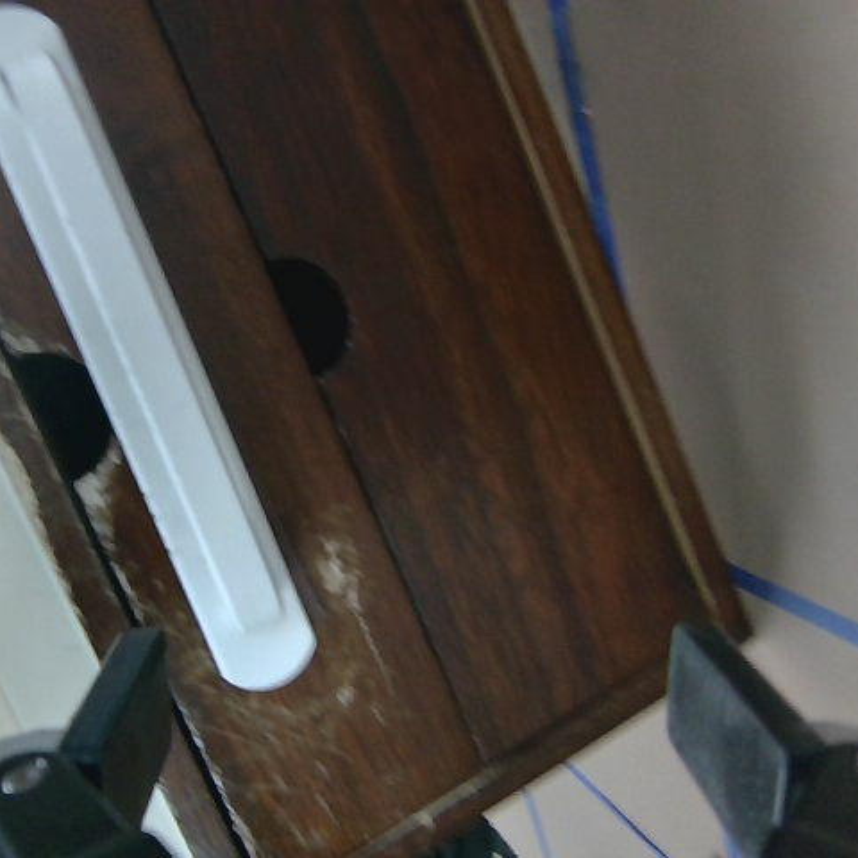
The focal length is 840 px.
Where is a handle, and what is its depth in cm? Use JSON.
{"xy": [13, 58], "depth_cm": 21.5}
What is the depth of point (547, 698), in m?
0.280
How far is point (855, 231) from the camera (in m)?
0.203
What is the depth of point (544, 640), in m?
0.280
